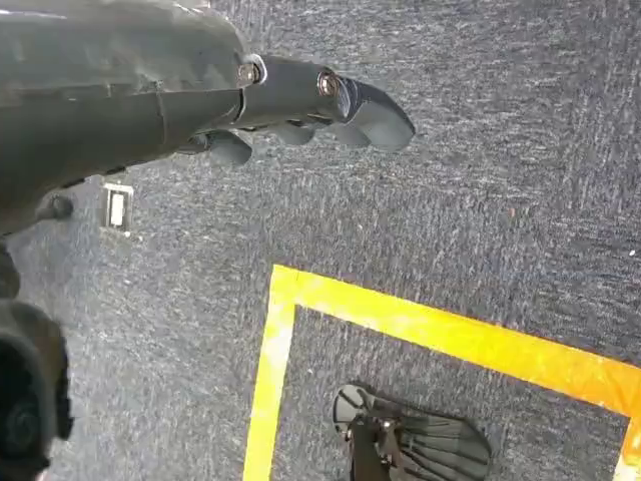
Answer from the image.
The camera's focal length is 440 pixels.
Of the surface at <481, 297> and the surface at <331, 453>, the camera is closer to the surface at <481, 297>.
The camera's distance to the surface at <337, 351> comes out to 61.2 cm.
The surface at <108, 251> sits 84.9 cm from the camera.
From the lens, the surface at <319, 158> is about 62.4 cm away.
